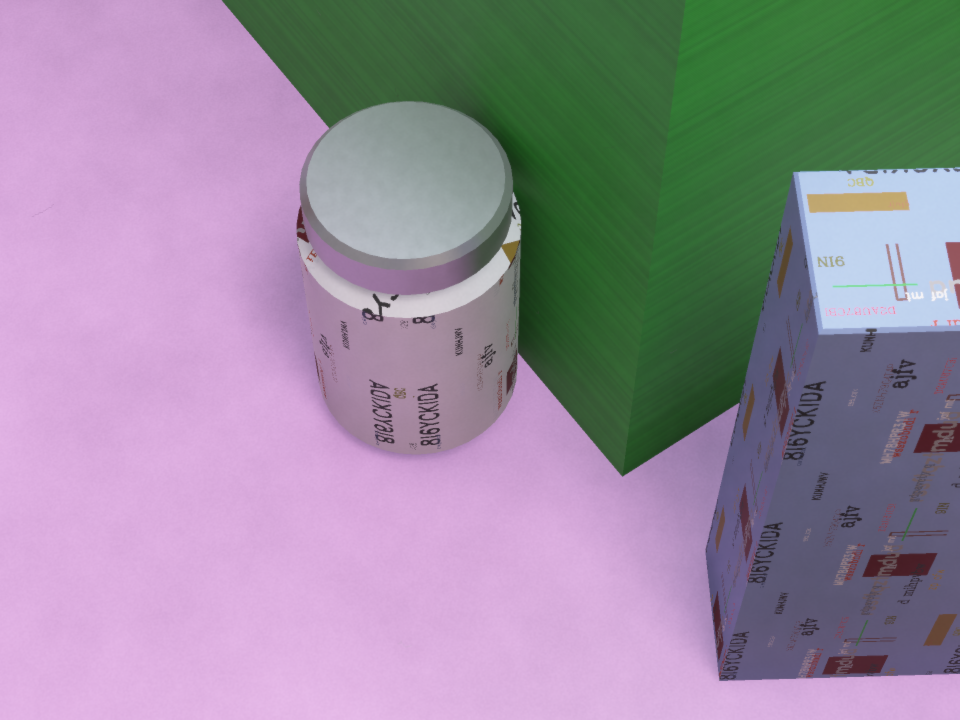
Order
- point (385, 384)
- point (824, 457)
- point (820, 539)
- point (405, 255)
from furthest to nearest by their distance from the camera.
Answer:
point (385, 384) → point (405, 255) → point (820, 539) → point (824, 457)

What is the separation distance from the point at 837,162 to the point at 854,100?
0.02 m

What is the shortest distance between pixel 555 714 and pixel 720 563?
61mm

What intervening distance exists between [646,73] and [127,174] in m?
0.25

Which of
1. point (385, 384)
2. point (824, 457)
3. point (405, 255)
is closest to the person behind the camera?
point (824, 457)

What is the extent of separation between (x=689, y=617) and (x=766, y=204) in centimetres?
12.4

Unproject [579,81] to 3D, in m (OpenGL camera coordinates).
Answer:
(0.023, 0.065, -0.416)

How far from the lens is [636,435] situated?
0.51 metres

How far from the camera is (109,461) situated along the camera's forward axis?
20.81 inches

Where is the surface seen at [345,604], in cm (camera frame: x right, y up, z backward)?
(-3.8, -6.9, -50.3)

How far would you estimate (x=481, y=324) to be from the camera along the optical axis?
0.48 metres

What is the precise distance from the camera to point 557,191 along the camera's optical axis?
18.10 inches

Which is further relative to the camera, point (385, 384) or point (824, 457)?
point (385, 384)

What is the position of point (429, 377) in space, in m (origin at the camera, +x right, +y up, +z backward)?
(-0.014, -0.005, -0.487)

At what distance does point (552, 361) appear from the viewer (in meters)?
0.53

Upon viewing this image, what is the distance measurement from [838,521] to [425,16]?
0.572ft

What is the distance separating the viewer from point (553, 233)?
18.74 inches

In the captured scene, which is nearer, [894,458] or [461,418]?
[894,458]

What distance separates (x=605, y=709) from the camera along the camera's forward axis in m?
0.49

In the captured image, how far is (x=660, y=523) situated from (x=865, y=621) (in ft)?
0.25

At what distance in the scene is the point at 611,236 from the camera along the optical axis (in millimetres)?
445

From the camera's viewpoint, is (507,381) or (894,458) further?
(507,381)

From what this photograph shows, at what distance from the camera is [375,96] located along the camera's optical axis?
21.31 inches
